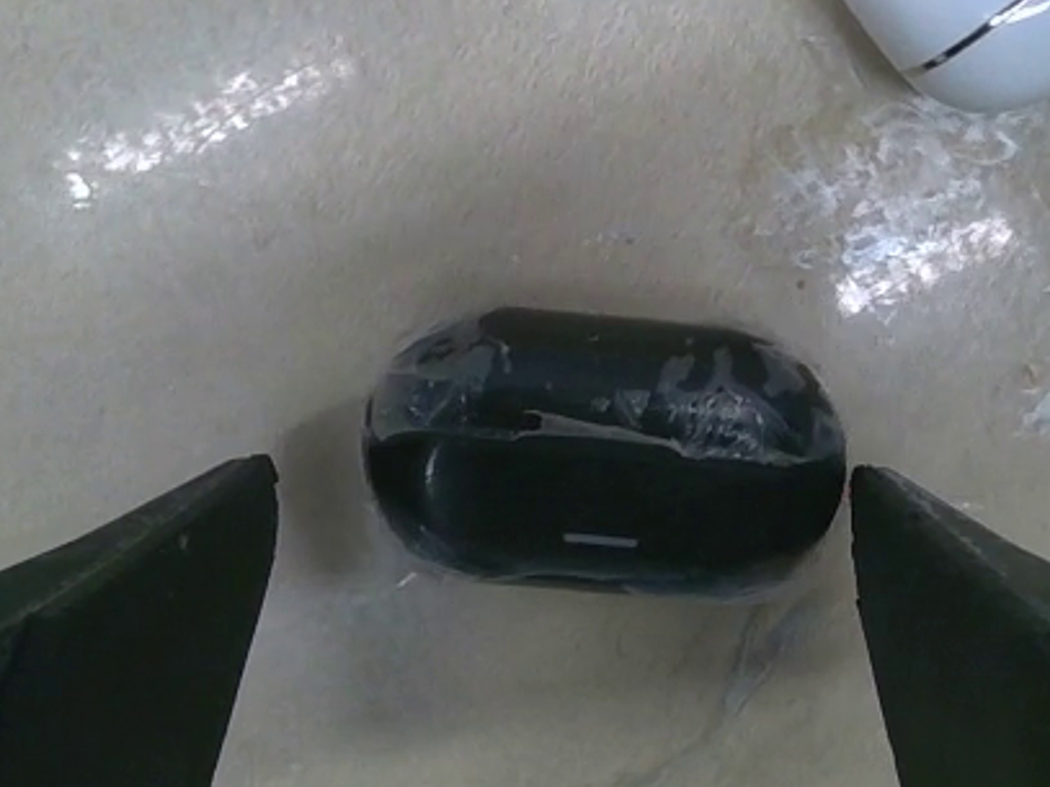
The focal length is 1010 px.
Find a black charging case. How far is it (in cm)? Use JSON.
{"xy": [543, 447], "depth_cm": 13.1}
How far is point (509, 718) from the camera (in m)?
0.167
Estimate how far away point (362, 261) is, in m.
0.150
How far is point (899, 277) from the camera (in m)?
0.152
